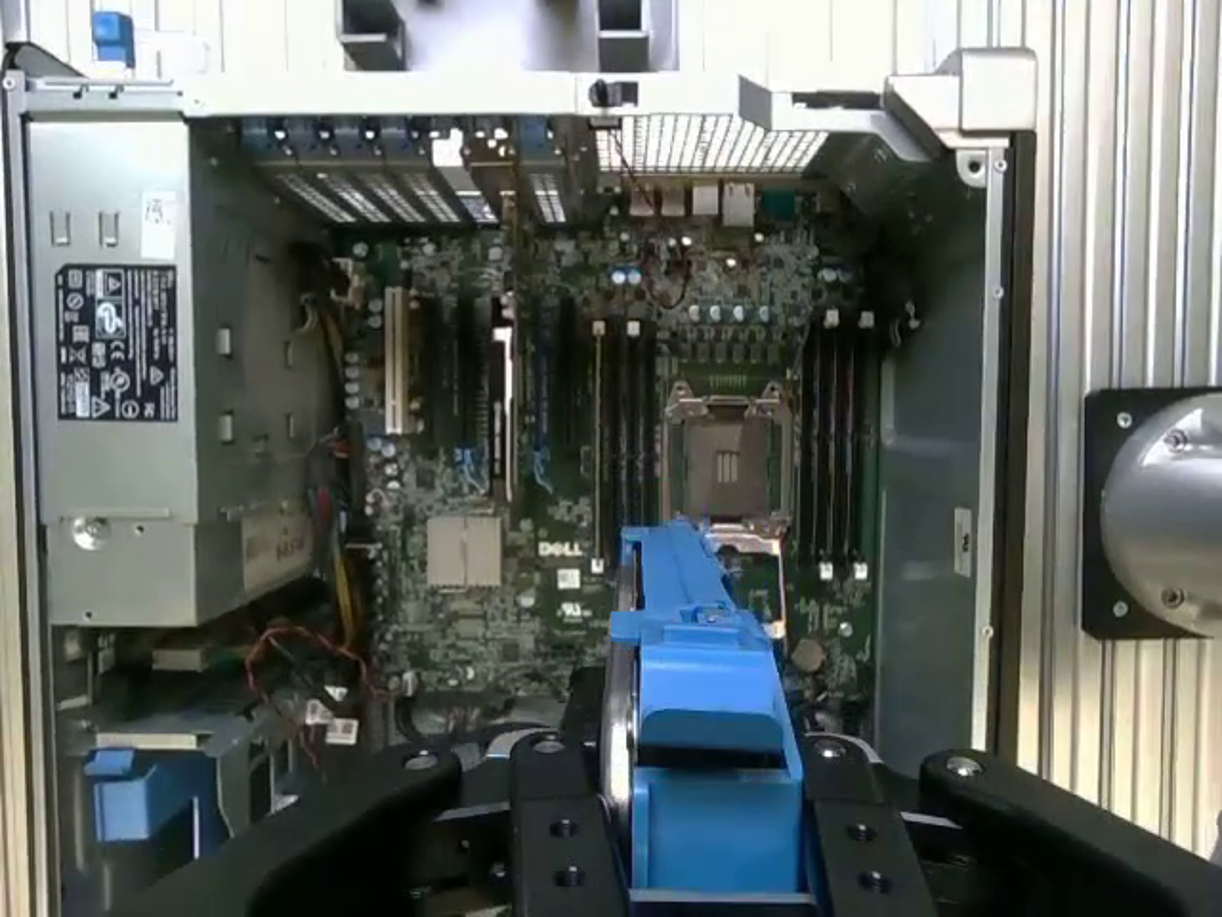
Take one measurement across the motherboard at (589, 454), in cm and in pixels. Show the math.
Actual span ≈ 31.5 cm
Edge pixels: (357, 463), (875, 443)
Span in pixels = √((875 − 357)² + (463 − 443)²) = 518 px
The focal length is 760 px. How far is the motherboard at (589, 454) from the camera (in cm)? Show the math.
Distance from the camera = focal length × actual span ÷ span in pixels = 760 × 31.5 ÷ 518 = 46.2 cm
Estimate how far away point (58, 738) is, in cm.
32.7
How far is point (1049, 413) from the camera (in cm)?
48.2
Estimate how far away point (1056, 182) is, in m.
0.465
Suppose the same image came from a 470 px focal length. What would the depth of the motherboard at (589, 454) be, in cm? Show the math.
Distance from the camera = focal length × actual span ÷ span in pixels = 470 × 31.5 ÷ 518 = 28.6 cm
